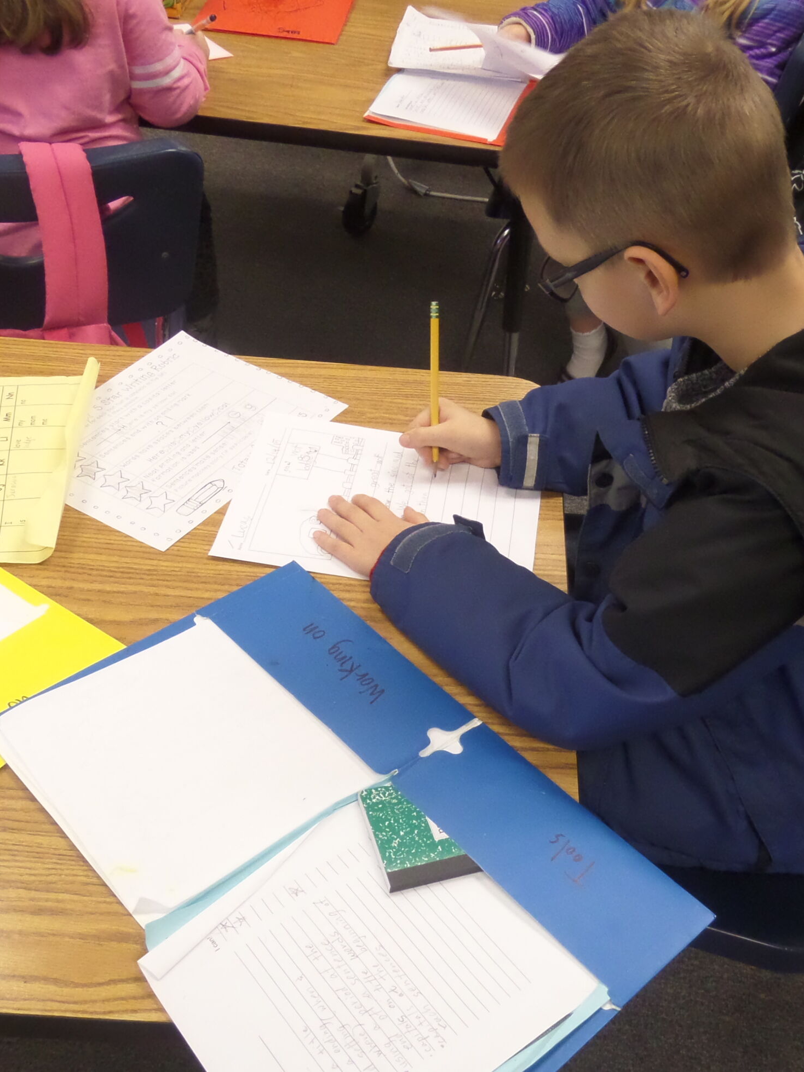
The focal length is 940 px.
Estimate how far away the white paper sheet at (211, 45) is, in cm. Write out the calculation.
Endpoints: (173, 24), (224, 58)
True span ≈ 11.0 cm
Apparent span = √((224 − 173)² + (58 − 24)²) = 61 px
Depth = focal length × true span / apparent span = 940 × 11.0 / 61 = 169.5 cm
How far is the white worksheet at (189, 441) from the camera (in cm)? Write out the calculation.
Endpoints: (68, 503), (344, 404)
True span ≈ 29.6 cm
Apparent span = √((344 − 68)² + (503 − 404)²) = 293 px
Depth = focal length × true span / apparent span = 940 × 29.6 / 293 = 95.0 cm
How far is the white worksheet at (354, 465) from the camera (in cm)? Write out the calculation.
Endpoints: (239, 481), (537, 529)
True span ≈ 29.6 cm
Apparent span = √((537 − 239)² + (529 − 481)²) = 302 px
Depth = focal length × true span / apparent span = 940 × 29.6 / 302 = 92.1 cm
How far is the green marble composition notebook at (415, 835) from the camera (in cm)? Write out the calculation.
Endpoints: (386, 782), (421, 885)
True span ≈ 7.5 cm
Apparent span = √((421 − 386)² + (885 − 782)²) = 109 px
Depth = focal length × true span / apparent span = 940 × 7.5 / 109 = 64.7 cm
